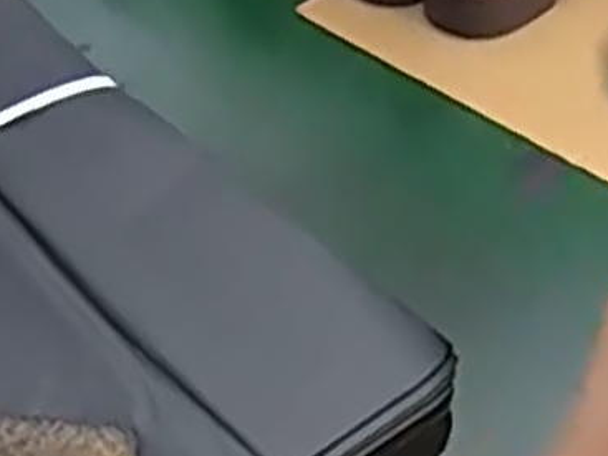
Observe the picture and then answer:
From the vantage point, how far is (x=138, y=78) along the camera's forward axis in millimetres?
929

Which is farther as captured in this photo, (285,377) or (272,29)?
(272,29)

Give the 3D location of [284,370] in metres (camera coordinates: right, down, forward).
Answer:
(-0.010, 0.070, 0.588)

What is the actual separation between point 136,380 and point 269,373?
125mm

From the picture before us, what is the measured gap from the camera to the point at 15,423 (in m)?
0.449

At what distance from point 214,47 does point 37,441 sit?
0.530 meters

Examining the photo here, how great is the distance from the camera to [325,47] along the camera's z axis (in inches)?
35.56

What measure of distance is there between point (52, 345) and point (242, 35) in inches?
19.02

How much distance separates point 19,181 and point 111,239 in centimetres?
5.3

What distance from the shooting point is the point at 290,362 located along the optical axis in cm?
58.7

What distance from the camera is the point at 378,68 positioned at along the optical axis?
0.905 m

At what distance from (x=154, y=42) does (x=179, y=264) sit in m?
0.402

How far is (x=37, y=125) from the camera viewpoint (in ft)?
1.897

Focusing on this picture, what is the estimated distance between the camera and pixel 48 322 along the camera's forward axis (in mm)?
492

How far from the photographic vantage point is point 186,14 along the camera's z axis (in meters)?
0.951

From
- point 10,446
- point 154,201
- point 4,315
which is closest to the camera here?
point 10,446

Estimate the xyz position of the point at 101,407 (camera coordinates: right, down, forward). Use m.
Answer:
(-0.079, 0.070, 0.467)

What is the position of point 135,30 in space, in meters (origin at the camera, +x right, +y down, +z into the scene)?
(-0.135, -0.157, 0.953)

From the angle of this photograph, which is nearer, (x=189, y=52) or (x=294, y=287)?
(x=294, y=287)

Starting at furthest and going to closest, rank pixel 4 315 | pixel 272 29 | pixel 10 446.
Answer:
1. pixel 272 29
2. pixel 4 315
3. pixel 10 446

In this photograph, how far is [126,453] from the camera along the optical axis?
0.440m

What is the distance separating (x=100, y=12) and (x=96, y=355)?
0.533m

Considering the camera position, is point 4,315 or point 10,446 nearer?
point 10,446
